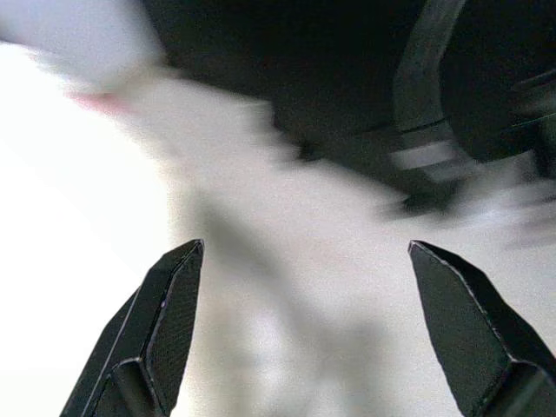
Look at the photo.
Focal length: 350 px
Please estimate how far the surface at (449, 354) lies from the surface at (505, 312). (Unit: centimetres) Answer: Roughly 2.0 cm
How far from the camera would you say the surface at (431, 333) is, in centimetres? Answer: Roughly 9.9 cm
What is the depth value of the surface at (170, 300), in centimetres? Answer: Roughly 8.1 cm
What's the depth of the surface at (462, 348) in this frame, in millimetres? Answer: Roughly 81 mm
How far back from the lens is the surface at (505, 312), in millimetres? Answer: Roughly 75 mm
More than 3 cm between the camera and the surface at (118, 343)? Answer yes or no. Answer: Yes
